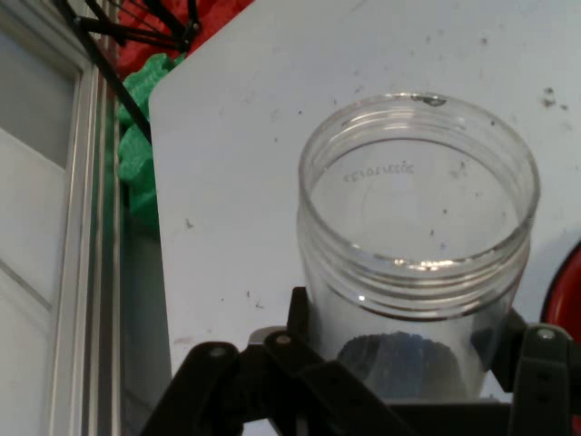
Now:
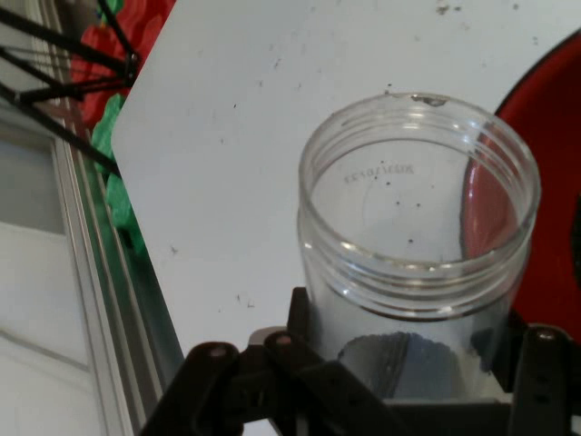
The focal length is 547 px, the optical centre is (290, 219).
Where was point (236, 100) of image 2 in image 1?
[303, 106]
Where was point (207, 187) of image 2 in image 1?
[245, 177]
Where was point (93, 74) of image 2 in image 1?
[145, 25]
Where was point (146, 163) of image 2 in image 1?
[183, 131]
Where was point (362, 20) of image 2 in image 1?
[462, 80]
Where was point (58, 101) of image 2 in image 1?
[98, 36]
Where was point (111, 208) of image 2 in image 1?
[120, 159]
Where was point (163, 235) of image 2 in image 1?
[181, 207]
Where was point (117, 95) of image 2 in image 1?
[164, 55]
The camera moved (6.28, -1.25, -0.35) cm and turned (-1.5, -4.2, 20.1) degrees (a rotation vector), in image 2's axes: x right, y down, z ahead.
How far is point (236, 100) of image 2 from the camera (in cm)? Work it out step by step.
In image 1: (303, 106)
Lens distortion: small
Corrected for the turn = (303, 106) rotated by (1.5, 4.2, -20.1) degrees = (300, 87)
Disparity in x = 300 - 236 = 64 px
Pixels from centre = 300 - 290 = 10 px
Depth = (focal length * move right - pixels from centre * move ahead) / disparity = (547 * 6.28 - 10 * (-0.35)) / 64 = (3435.16 - (-3.5)) / 64 = 3438.66 / 64 = 53.7 cm
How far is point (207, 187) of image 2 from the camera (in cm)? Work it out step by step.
In image 1: (245, 177)
Lens distortion: small
Corrected for the turn = (245, 177) rotated by (1.5, 4.2, -20.1) degrees = (270, 174)
Disparity in x = 270 - 207 = 63 px
Pixels from centre = 270 - 290 = -20 px
Depth = (focal length * move right - pixels from centre * move ahead) / disparity = (547 * 6.28 - (-20) * (-0.35)) / 63 = (3435.16 - 7) / 63 = 3428.16 / 63 = 54.4 cm
